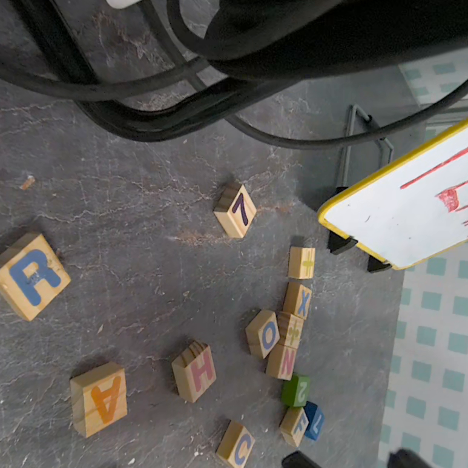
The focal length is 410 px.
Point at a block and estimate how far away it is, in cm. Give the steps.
Location: (28, 274)
Opposite edges: (8, 248), (51, 300)
Apparent size = √((51 - 8)² + (300 - 248)²) = 67 px
Physical size ≈ 3.2 cm
Depth = focal length · physical size / apparent size = 410 · 3.2 / 67 = 19.6 cm
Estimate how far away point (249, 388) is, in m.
0.38
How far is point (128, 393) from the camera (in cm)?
27.1
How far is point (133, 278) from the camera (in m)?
0.27
